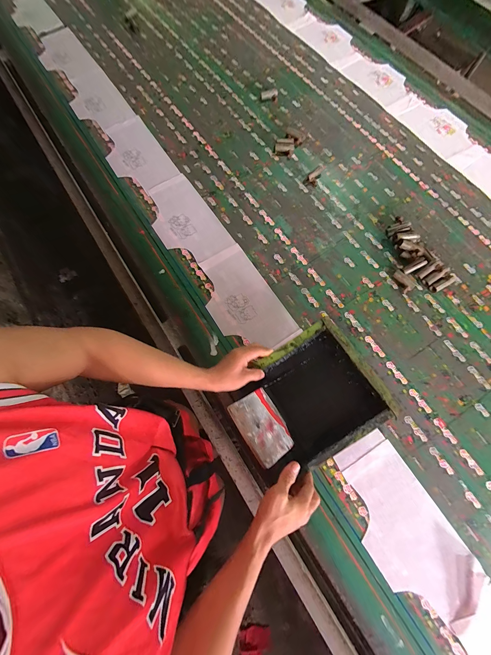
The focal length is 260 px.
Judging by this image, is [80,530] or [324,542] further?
[324,542]

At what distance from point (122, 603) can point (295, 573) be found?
0.42 meters

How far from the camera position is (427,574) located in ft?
1.63

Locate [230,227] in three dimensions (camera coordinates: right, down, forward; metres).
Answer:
(-0.042, -0.286, 0.746)

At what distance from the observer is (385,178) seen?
0.80m

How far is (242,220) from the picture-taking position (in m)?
0.75

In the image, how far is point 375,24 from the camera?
109.0 centimetres

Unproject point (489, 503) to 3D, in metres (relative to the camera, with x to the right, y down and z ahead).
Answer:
(0.500, 0.360, 0.535)

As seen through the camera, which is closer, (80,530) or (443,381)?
(80,530)

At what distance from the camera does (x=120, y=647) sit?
0.21 meters

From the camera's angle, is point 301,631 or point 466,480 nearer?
point 466,480

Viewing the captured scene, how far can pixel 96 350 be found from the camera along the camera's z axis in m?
0.39

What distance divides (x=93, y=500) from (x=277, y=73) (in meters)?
1.34

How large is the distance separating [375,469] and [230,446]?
31.1 cm

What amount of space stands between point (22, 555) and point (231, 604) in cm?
30.5

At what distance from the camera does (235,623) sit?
0.34 m

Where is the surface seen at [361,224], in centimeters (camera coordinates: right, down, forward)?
(33.2, -29.6, 74.9)

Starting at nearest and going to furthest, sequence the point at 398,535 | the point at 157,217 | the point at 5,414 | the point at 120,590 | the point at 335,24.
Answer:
the point at 5,414
the point at 120,590
the point at 398,535
the point at 157,217
the point at 335,24

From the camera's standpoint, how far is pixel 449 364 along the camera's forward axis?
0.62m

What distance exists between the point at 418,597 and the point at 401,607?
35 mm

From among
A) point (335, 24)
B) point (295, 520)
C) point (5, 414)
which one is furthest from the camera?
point (335, 24)

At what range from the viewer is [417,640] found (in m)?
0.47

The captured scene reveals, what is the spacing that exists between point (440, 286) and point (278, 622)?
145.3cm
